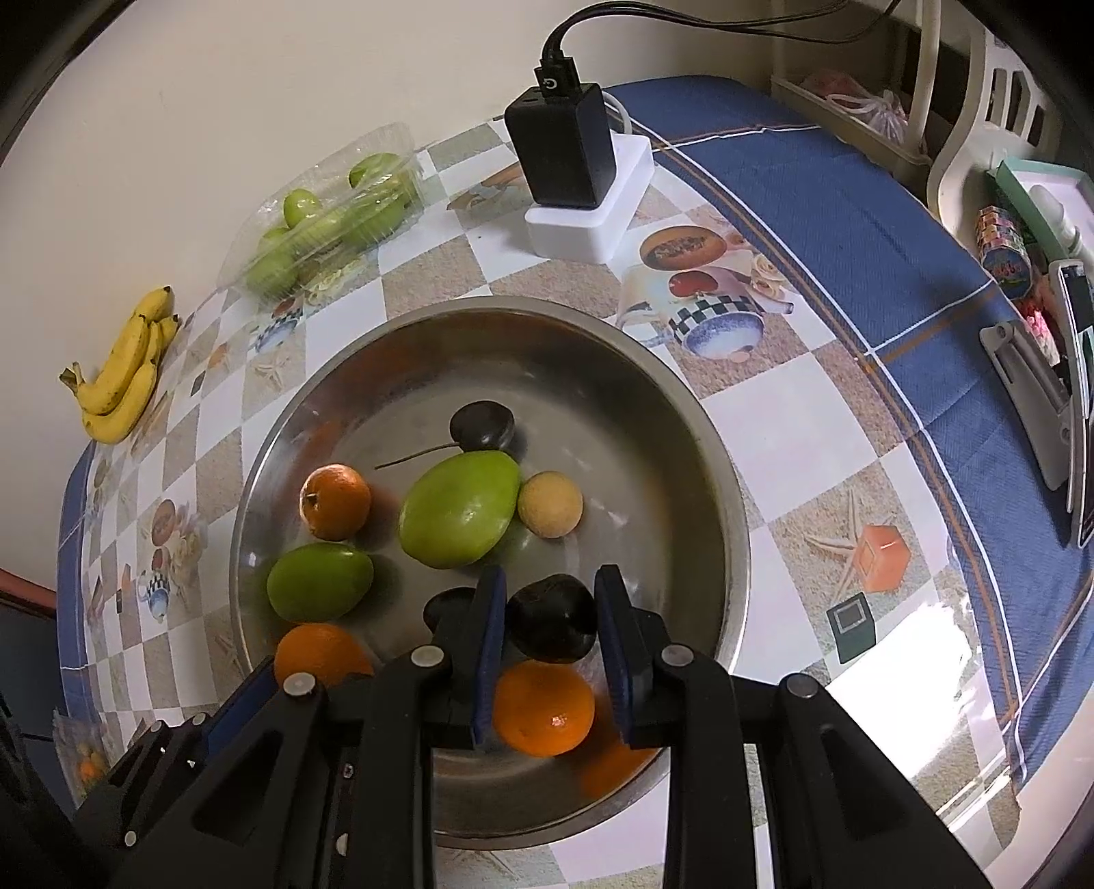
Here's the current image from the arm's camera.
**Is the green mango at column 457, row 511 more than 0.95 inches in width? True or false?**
true

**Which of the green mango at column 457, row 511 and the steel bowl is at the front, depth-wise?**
the green mango

